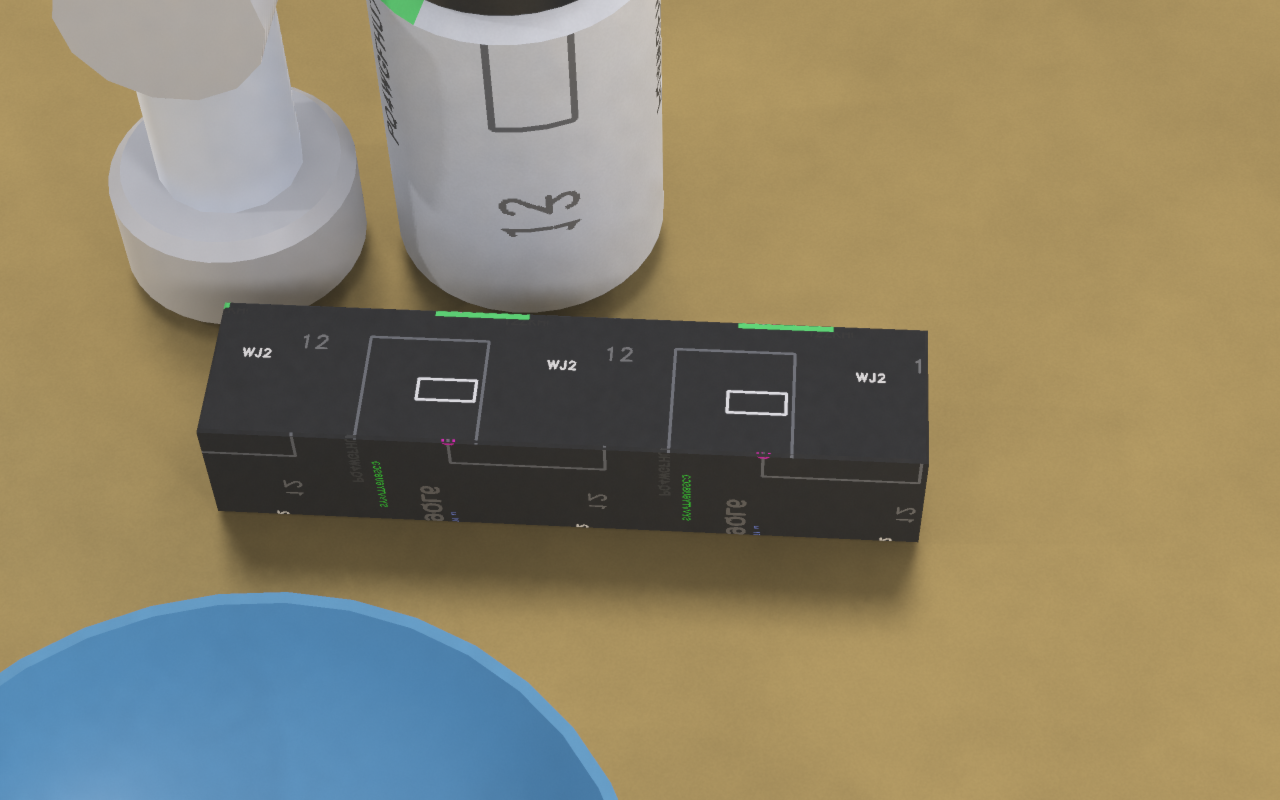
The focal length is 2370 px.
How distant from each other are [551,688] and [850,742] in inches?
3.04

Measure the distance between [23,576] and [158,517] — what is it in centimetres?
3.8

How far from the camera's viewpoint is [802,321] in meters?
0.68

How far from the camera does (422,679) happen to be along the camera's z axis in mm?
555

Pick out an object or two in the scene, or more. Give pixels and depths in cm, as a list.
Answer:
- box [568,421]: 61.0 cm

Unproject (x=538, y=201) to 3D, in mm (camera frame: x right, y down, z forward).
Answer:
(-27, -53, 635)

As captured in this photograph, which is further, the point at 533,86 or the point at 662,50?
the point at 662,50

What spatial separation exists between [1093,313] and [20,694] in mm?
316

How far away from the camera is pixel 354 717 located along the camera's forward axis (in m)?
0.57

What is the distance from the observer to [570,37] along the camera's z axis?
59.1 cm

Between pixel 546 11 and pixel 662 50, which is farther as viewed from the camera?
pixel 662 50

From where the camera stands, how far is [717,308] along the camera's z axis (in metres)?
0.68

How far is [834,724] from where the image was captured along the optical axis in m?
0.60

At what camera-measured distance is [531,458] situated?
0.61 metres

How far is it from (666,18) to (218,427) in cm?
22.4

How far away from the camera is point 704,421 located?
0.61 m

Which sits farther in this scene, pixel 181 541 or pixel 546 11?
pixel 181 541

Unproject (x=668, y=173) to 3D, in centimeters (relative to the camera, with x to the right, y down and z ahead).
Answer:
(0.9, -6.8, 71.2)
